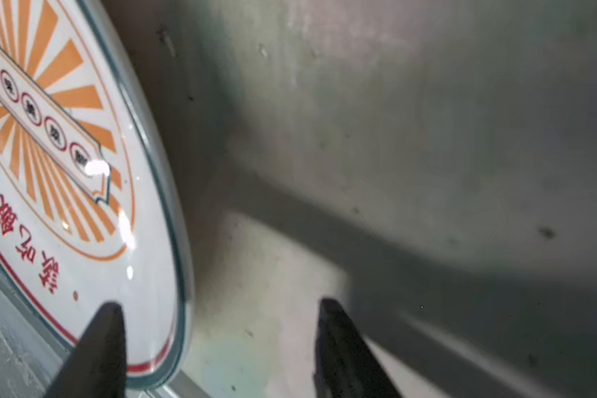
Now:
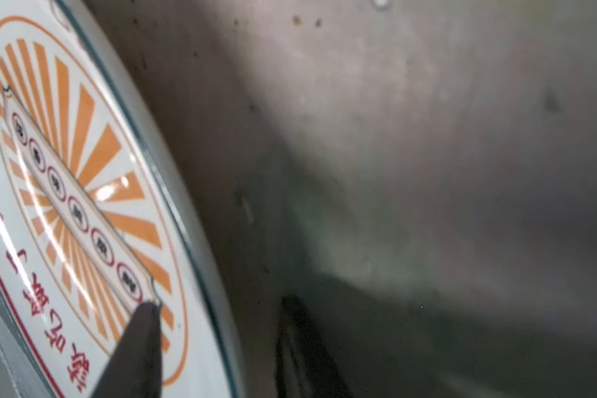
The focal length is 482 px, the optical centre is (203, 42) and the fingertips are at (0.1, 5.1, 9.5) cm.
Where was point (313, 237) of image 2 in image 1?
[220, 46]
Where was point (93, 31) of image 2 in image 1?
out of view
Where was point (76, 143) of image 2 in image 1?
[21, 34]
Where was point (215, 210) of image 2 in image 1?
[143, 55]
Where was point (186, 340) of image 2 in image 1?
[133, 198]
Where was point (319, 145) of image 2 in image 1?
out of view
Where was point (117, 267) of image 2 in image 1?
[69, 148]
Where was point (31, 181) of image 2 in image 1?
out of view
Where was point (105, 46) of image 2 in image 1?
out of view
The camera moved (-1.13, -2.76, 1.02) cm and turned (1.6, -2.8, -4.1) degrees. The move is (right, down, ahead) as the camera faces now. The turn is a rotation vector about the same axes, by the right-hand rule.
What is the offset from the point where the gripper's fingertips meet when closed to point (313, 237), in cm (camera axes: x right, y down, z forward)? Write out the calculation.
Same point in image 1: (220, 46)
Lens distortion: small
With the camera's turn undone = (220, 46) rotated by (-1.6, 2.8, 4.1) degrees = (243, 62)
Shift in y = 62 - 237 = -175 px
Pixels from centre = 62 - 42 = 20 px
Depth = (focal length * move down - pixels from centre * move ahead) / shift = (482 * (-2.76) - 20 * 1.02) / (-175) = (-1330.32 - 20.4) / (-175) = -1350.72 / (-175) = 7.7 cm
Right of the camera ≈ 1.8 cm
Down from the camera ≈ 2.9 cm
From the fingertips = (right, down, depth) - fingertips = (1.8, 2.9, 7.7) - (0.1, 5.1, 9.5) = (1.7, -2.2, -1.8) cm
If I closed now, would that point be between the fingertips? no
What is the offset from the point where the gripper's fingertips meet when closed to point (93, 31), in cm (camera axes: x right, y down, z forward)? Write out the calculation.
Same point in image 1: out of view, so can't triangulate
Depth by eye ≈ 8.0 cm
Right of the camera = (x - centre x) * depth / focal length = (93 - 203) * 8.0 / 482 = -1.8 cm
Down from the camera = (y - centre y) * depth / focal length = (31 - 42) * 8.0 / 482 = -0.2 cm
From the fingertips = (right, down, depth) - fingertips = (-1.8, -0.2, 8.0) - (0.1, 5.1, 9.5) = (-1.9, -5.3, -1.5) cm
If I closed now, would that point be between the fingertips? no
